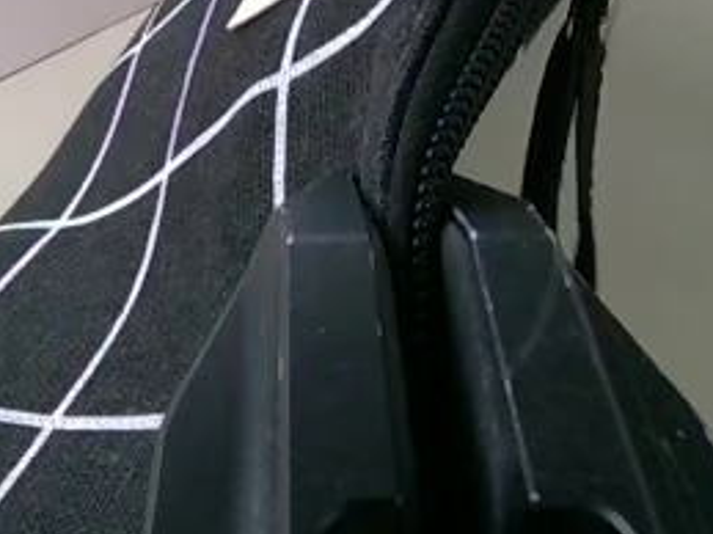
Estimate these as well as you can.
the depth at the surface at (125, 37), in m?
0.223 m from the camera.
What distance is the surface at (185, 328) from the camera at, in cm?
Looks like 12.1 cm.
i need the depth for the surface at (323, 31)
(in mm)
I'd say 125 mm.
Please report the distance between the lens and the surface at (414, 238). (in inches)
Around 3.3 in.
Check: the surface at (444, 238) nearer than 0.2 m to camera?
Yes
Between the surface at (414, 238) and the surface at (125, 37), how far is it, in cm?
They're about 15.4 cm apart.
